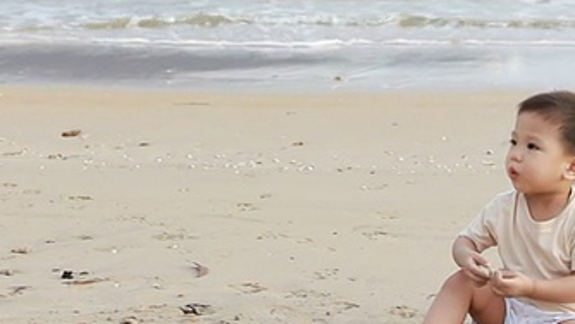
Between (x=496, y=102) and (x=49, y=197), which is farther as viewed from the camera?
(x=496, y=102)

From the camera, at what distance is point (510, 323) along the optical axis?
11.7 feet

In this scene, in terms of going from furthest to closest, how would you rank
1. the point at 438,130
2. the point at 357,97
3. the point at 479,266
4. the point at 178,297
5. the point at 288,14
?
the point at 288,14 > the point at 357,97 > the point at 438,130 > the point at 178,297 > the point at 479,266

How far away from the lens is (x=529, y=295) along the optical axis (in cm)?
339

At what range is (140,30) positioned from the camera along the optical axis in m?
13.6

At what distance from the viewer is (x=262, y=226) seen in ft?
16.5

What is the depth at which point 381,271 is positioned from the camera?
442cm

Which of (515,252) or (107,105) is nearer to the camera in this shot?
(515,252)

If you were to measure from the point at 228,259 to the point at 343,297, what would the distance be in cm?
59

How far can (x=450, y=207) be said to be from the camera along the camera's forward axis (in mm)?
5375

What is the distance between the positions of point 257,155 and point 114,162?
72cm

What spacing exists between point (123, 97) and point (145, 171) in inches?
106

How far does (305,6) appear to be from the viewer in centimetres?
1624

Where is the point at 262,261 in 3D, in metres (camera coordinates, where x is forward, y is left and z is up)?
(4.53, 0.09, -0.34)

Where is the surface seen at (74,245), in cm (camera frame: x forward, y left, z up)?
(476, 77, -30)

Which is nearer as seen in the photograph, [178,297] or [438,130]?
[178,297]

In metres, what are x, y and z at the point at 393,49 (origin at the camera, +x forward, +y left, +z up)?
(11.68, -0.95, 1.01)

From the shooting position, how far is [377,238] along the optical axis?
15.9 ft

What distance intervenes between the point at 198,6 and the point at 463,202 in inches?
429

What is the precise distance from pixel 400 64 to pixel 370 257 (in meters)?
6.13

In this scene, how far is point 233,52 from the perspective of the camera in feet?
38.0

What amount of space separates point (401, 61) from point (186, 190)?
5329 millimetres

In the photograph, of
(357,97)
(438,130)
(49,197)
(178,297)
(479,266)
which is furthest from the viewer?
(357,97)
